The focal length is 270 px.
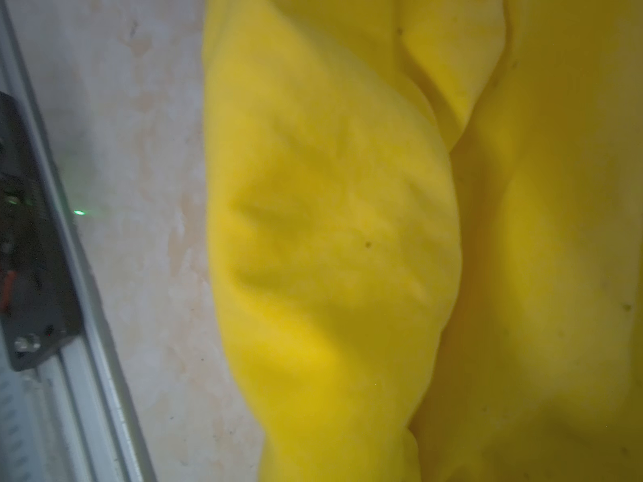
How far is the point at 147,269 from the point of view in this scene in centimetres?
17.8

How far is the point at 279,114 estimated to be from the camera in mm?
63

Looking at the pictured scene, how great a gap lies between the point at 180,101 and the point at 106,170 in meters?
0.074

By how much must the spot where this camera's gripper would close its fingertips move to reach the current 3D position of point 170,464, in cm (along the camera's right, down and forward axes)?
(-9.6, 7.3, 7.0)

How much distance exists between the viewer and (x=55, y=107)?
220mm

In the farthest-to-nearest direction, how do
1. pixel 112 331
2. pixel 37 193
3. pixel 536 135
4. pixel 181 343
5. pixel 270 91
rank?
1. pixel 37 193
2. pixel 112 331
3. pixel 181 343
4. pixel 536 135
5. pixel 270 91

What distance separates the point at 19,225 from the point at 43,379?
0.355 feet

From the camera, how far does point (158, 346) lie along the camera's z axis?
17.1 centimetres

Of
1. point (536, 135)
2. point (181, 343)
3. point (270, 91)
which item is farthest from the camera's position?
point (181, 343)

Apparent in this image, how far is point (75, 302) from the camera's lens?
196 mm

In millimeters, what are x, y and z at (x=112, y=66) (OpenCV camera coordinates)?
(-146, -114, 199)

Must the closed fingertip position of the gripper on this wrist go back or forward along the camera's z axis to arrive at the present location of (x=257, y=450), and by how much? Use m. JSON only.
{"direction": "forward", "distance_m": 0.049}

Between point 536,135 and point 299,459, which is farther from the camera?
point 536,135

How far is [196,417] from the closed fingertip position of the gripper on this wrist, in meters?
0.110

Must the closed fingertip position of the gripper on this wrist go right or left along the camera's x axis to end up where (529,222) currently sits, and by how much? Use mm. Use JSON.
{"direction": "right", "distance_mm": 66}

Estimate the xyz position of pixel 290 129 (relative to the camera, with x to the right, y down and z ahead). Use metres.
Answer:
(-0.007, -0.024, 0.064)

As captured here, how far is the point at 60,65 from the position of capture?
0.220 m

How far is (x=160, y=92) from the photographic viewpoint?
0.595 ft

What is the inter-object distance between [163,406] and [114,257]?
9.7 cm

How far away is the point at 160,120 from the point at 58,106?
0.109 metres

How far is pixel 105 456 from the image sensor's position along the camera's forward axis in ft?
0.593

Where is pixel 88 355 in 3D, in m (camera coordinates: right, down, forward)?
(-0.161, 0.074, 0.190)

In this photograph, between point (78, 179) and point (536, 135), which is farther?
point (78, 179)

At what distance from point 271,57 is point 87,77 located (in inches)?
8.94

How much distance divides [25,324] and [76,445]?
0.088 m

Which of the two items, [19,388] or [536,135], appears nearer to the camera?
[536,135]

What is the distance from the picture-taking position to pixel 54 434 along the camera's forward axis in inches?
7.83
